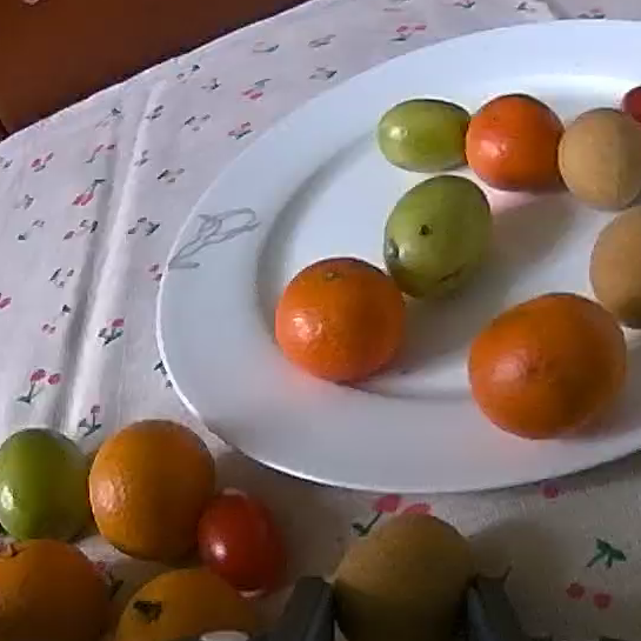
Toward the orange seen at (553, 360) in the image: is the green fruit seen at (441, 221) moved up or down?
down
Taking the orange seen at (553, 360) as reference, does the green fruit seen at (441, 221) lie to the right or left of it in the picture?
left
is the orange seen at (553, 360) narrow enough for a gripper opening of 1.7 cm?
nope
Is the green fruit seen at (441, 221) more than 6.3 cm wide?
nope
